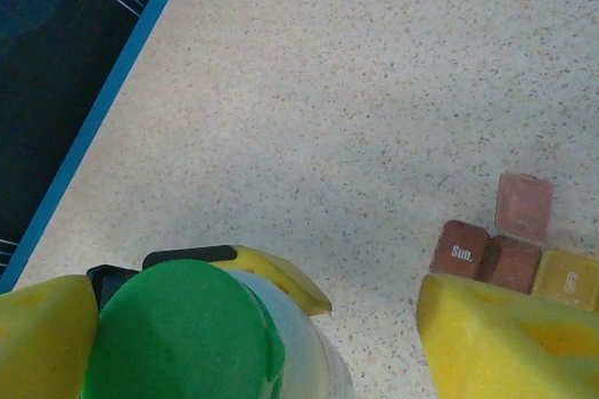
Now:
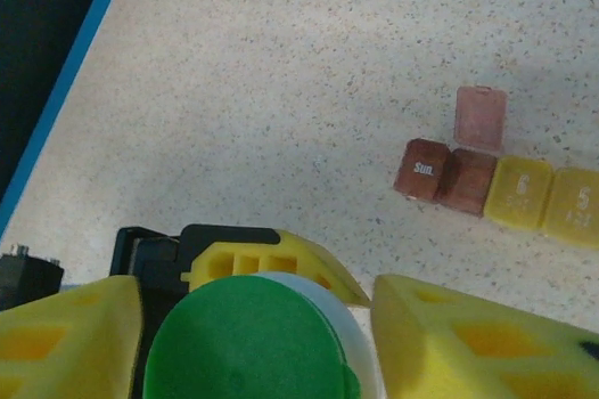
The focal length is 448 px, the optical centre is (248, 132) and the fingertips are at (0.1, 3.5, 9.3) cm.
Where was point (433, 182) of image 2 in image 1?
[471, 269]
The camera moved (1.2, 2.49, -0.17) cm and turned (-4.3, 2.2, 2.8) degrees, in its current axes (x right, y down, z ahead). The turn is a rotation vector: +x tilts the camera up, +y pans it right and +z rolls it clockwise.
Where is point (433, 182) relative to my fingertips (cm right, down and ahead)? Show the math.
In image 1: (471, 269)
Lens distortion: small
Corrected for the turn = (471, 269) rotated by (4.3, -2.2, -2.8) degrees = (451, 221)
Disparity in y = 221 - 182 = 39 px
Pixels from centre = 221 - 132 = 89 px
Depth = (focal length * move down - pixels from centre * move ahead) / disparity = (448 * 2.49 - 89 * (-0.17)) / 39 = (1115.52 - (-15.13)) / 39 = 1130.65 / 39 = 29.0 cm
Right of the camera = (x - centre x) * depth / focal length = (433 - 248) * 29.0 / 448 = 12.0 cm
Down from the camera = (y - centre y) * depth / focal length = (182 - 132) * 29.0 / 448 = 3.2 cm
Offset = (right, down, depth) - fingertips = (12.0, 3.2, 29.0) - (0.1, 3.5, 9.3) = (11.9, -0.3, 19.7) cm
Between the fingers? no
